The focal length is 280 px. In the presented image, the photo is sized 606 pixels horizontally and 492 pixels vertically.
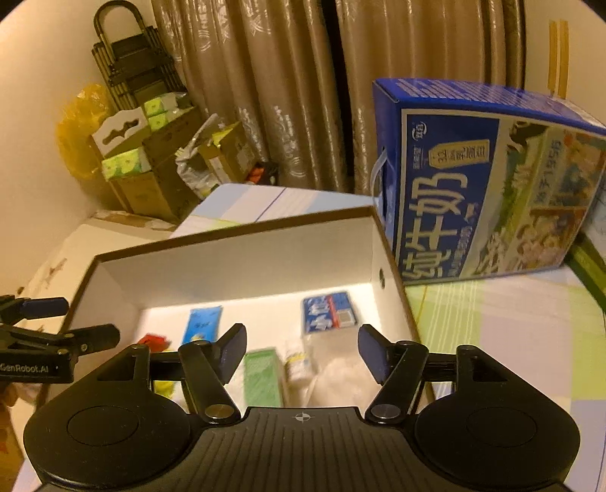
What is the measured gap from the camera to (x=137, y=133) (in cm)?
109.0

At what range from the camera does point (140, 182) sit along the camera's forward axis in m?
0.978

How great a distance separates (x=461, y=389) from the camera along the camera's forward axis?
2.37 inches

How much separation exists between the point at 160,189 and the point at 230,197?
24.36 inches

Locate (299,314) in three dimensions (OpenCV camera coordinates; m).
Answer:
(-0.004, 0.063, 0.335)

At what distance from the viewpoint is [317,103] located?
1.224 meters

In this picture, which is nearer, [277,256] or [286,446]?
[286,446]

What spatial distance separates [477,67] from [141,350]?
4.151 feet

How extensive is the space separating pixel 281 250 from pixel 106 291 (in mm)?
242

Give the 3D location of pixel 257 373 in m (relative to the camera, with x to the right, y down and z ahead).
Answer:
(-0.039, 0.098, 0.233)

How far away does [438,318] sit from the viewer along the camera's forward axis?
0.983ft

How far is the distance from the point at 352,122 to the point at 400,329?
1.265 m

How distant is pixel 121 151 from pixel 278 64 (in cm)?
85.7

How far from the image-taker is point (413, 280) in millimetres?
327

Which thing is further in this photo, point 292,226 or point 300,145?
point 300,145

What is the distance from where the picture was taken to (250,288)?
34.6 cm

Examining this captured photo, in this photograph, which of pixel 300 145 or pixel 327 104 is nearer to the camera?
pixel 327 104

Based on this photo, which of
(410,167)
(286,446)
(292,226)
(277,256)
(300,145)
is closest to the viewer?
(286,446)

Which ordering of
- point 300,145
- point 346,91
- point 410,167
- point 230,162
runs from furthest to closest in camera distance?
point 300,145, point 346,91, point 230,162, point 410,167

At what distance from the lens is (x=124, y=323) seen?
1.105 ft

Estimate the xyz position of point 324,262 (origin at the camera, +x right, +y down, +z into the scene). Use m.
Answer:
(0.025, 0.001, 0.316)

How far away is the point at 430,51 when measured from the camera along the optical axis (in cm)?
84.3

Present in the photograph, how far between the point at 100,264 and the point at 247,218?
0.864ft
